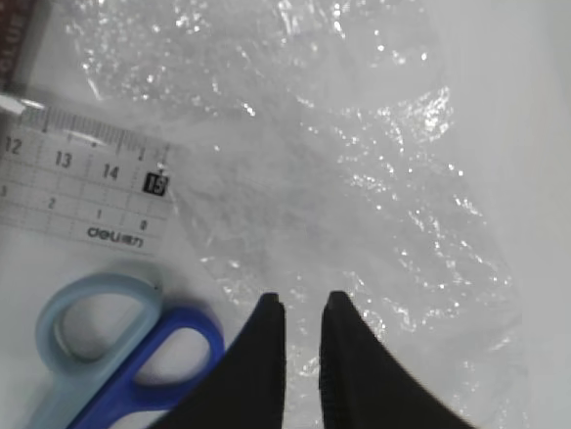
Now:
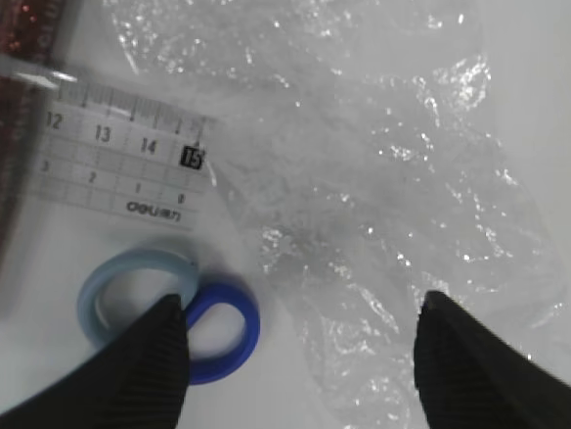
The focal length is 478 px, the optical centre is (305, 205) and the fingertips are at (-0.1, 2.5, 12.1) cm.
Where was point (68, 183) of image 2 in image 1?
[27, 208]
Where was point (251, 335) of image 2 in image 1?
[215, 358]
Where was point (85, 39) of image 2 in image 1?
[48, 64]
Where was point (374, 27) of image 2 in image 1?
[341, 60]
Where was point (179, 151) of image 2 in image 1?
[142, 177]
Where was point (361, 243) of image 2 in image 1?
[323, 270]
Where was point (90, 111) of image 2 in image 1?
[51, 136]
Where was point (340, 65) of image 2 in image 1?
[307, 95]
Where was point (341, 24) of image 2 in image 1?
[308, 56]
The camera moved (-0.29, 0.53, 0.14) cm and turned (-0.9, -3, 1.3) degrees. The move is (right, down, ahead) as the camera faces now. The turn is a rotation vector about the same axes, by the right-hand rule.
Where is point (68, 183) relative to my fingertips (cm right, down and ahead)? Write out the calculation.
In image 1: (27, 208)
Lens distortion: small
Corrected for the turn = (27, 208) rotated by (0.9, 3, -1.3) degrees = (60, 206)
Shift in y = 206 - 183 = 23 px
Pixels from centre = 206 - 205 = 1 px
Depth = (focal length · move down - pixels from centre · move ahead) / shift = (478 · 0.53 - 1 · 0.14) / 23 = (253.34 - 0.14) / 23 = 253.2 / 23 = 11.0 cm
Right of the camera = (x - centre x) · depth / focal length = (68 - 305) · 11.0 / 478 = -5.5 cm
Down from the camera = (y - centre y) · depth / focal length = (183 - 205) · 11.0 / 478 = -0.5 cm
From the fingertips = (right, down, depth) - fingertips = (-5.5, -0.5, 11.0) - (-0.1, 2.5, 12.1) = (-5.4, -3.0, -1.1) cm
Between the fingers? no
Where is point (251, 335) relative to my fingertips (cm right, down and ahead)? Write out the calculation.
In image 1: (215, 358)
Lens distortion: small
Corrected for the turn = (215, 358) rotated by (0.9, 3, -1.3) degrees = (244, 350)
Shift in y = 350 - 335 = 15 px
Pixels from centre = 350 - 205 = 145 px
Depth = (focal length · move down - pixels from centre · move ahead) / shift = (478 · 0.53 - 145 · 0.14) / 15 = (253.34 - 20.3) / 15 = 233.04 / 15 = 15.5 cm
Right of the camera = (x - centre x) · depth / focal length = (251 - 305) · 15.5 / 478 = -1.8 cm
Down from the camera = (y - centre y) · depth / focal length = (335 - 205) · 15.5 / 478 = 4.2 cm
From the fingertips = (right, down, depth) - fingertips = (-1.8, 4.2, 15.5) - (-0.1, 2.5, 12.1) = (-1.7, 1.7, 3.4) cm
Between the fingers? no
